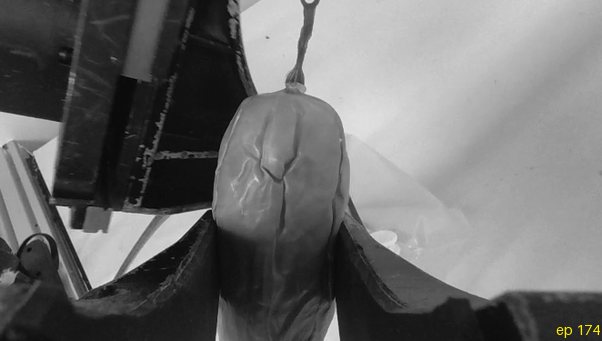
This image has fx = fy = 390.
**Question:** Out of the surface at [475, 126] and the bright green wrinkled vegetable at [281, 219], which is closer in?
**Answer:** the bright green wrinkled vegetable at [281, 219]

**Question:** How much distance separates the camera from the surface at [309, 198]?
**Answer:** 4.5 inches

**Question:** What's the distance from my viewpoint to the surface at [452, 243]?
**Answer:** 14.3 inches

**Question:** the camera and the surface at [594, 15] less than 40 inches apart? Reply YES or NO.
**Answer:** YES

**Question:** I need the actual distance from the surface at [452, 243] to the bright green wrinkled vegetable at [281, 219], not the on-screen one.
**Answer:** 11.6 inches

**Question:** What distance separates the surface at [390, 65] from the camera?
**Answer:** 19.9 inches

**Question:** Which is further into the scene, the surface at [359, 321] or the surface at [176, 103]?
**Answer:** the surface at [176, 103]

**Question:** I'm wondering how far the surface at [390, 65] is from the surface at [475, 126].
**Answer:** 5.4 inches

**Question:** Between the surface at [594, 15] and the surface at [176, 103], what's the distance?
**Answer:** 21.8 inches

